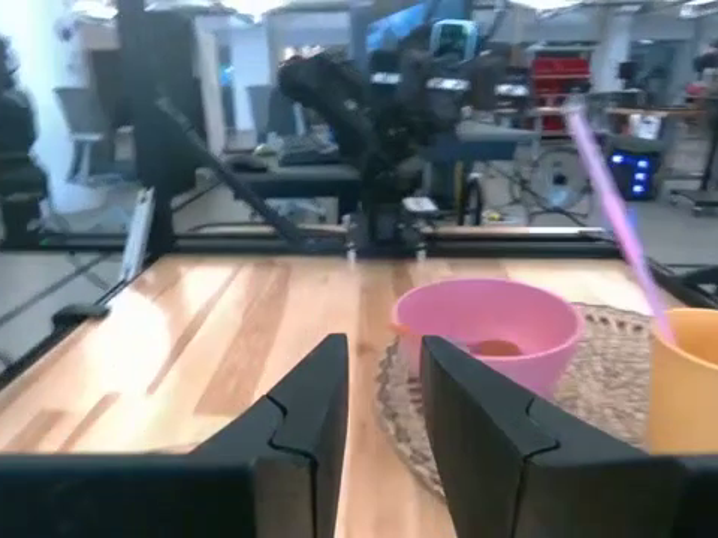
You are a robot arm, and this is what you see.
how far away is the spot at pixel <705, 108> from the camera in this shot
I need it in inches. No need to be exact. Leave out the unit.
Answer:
162
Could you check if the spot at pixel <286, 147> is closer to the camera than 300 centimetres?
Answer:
yes
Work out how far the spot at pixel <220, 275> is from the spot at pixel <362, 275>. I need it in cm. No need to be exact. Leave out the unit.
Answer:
21
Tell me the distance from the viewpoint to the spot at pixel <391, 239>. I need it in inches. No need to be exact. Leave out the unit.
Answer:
31
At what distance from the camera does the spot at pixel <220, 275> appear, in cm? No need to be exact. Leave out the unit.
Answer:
72
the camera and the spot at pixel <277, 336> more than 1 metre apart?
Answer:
no
